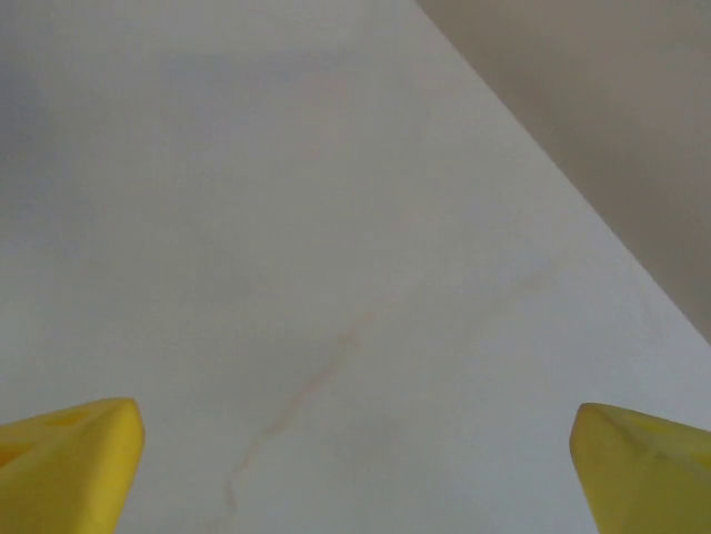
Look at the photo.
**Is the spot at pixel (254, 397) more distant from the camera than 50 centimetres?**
no

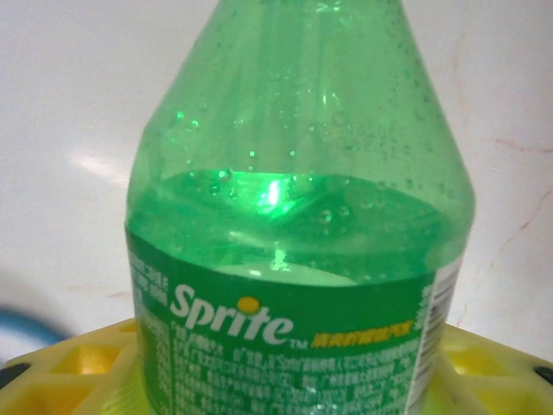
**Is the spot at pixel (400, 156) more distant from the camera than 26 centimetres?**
no

